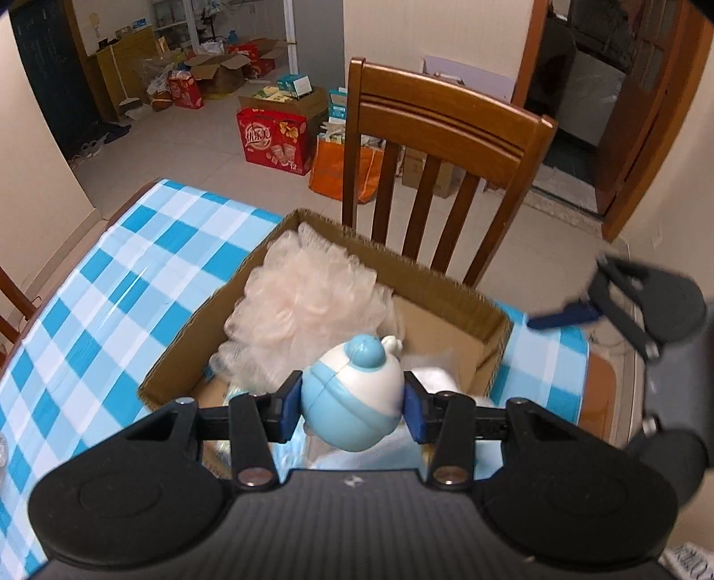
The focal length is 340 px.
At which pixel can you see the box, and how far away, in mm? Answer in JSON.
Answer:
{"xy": [451, 286], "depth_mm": 302}

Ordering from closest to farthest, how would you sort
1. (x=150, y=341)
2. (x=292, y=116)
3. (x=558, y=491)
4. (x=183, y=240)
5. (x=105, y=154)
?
(x=558, y=491) → (x=150, y=341) → (x=183, y=240) → (x=292, y=116) → (x=105, y=154)

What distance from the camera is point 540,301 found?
4.061 ft

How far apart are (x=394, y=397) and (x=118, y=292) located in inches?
16.93

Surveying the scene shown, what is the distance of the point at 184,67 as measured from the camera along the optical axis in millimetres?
2159

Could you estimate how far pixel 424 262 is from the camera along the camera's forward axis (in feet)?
4.282

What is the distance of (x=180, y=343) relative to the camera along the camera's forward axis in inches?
10.24

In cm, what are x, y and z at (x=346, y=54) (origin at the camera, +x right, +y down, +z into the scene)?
(-3.7, -121.2, 132.3)

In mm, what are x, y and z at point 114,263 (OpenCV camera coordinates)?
(-361, -54, 408)

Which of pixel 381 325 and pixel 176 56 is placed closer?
pixel 381 325

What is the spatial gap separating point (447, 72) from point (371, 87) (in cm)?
99.5

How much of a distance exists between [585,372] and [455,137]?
0.429 meters

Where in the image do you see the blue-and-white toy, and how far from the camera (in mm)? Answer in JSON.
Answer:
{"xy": [355, 393], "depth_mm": 119}

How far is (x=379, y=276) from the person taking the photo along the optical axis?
0.353 metres

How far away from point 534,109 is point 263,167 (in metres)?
2.192

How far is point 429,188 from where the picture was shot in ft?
2.049

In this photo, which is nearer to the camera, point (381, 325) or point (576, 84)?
point (381, 325)

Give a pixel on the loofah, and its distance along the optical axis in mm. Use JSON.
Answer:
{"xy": [308, 308], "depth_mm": 230}

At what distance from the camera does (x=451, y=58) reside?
3.760 feet

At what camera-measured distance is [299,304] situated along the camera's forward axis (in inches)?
9.12
